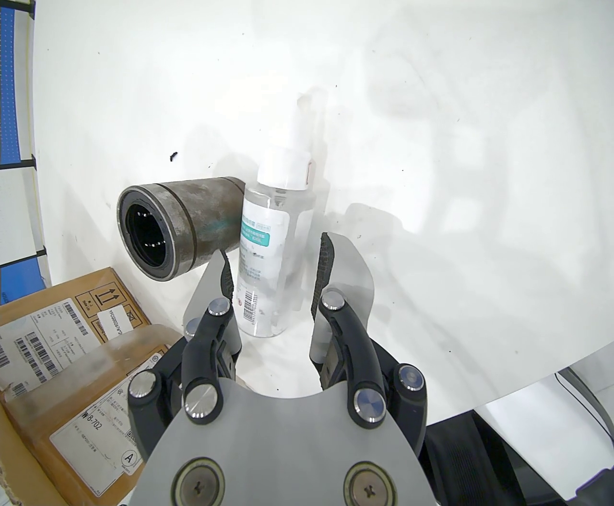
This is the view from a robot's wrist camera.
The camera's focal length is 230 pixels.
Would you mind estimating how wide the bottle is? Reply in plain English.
Around 36 mm across.
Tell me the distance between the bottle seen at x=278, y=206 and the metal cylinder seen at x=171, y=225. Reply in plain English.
Just about 51 mm.
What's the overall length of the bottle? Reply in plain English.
139 mm.
